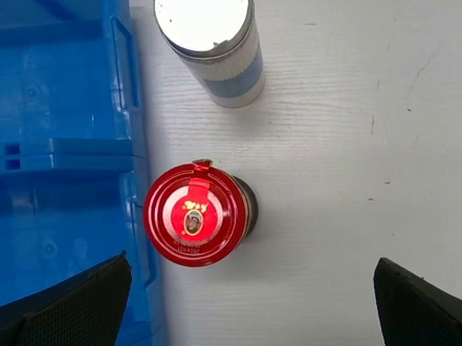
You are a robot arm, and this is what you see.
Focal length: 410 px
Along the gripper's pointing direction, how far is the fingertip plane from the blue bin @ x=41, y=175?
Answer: For the fingertips to be even with the blue bin @ x=41, y=175, the arm must advance 14.1 centimetres.
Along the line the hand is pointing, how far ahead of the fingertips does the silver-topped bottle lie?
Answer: Counting only the direction the gripper points, the silver-topped bottle is ahead of the jaw tips by 16.7 centimetres.
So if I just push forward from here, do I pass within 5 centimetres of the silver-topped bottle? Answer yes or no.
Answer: yes
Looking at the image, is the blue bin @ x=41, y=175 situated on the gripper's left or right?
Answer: With respect to the fingers, the blue bin @ x=41, y=175 is located on the left.
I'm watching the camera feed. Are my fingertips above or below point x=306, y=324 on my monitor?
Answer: The fingertips appear above point x=306, y=324 in the frame.
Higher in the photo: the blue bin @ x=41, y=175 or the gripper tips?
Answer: In the photo, the blue bin @ x=41, y=175 appears higher than the gripper tips.
